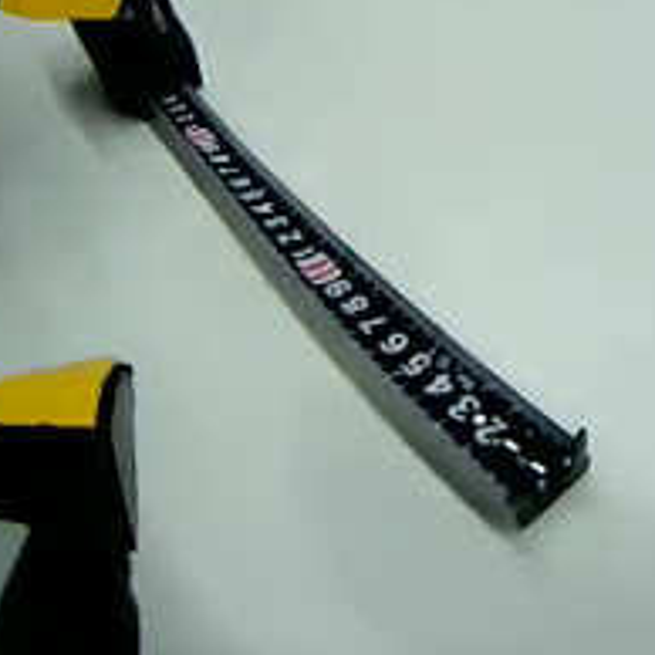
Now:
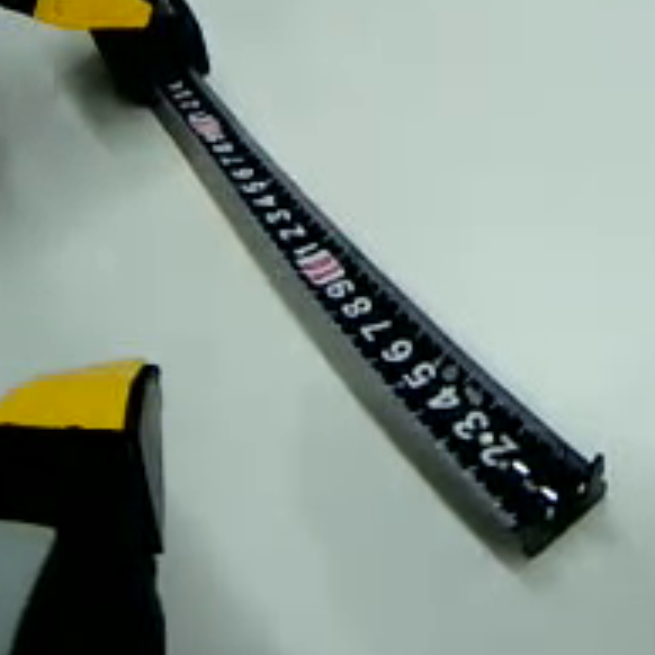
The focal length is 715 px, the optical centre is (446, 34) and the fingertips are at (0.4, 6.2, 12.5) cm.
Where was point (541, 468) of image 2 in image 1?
[529, 445]
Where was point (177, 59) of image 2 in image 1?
[170, 74]
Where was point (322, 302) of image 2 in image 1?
[321, 300]
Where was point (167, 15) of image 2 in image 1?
[160, 31]
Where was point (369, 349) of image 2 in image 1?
[368, 342]
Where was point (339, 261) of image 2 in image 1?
[335, 263]
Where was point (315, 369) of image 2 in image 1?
[316, 363]
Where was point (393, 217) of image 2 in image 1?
[384, 220]
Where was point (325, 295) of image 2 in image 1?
[324, 294]
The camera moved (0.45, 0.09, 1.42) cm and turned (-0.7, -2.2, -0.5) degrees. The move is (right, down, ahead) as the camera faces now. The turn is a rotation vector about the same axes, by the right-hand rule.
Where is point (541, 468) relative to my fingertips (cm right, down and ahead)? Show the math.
In image 1: (529, 445)
Lens distortion: too large to triangulate
Estimated depth ≈ 13.5 cm
Right of the camera ≈ 2.1 cm
Down from the camera ≈ 9.5 cm
From the fingertips = (right, down, depth) - fingertips = (2.1, 9.5, 13.5) - (0.4, 6.2, 12.5) = (1.7, 3.3, 1.0) cm
Between the fingers? no
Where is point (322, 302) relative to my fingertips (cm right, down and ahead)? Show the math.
In image 1: (321, 300)
Lens distortion: significant, but it mostly cancels in the depth
With the camera's turn undone = (321, 300) rotated by (0.7, 2.2, 0.5) degrees = (347, 288)
Disparity in x = 347 - 322 = 25 px
Pixels from centre = 347 - 446 = -99 px
Depth = (focal length * move right - pixels from centre * move ahead) / disparity = (715 * 0.45 - (-99) * 1.42) / 25 = (321.75 - (-140.58)) / 25 = 462.33 / 25 = 18.5 cm
Right of the camera ≈ -3.4 cm
Down from the camera ≈ 7.4 cm
From the fingertips = (right, down, depth) - fingertips = (-3.4, 7.4, 18.5) - (0.4, 6.2, 12.5) = (-3.8, 1.2, 6.0) cm
Between the fingers? no
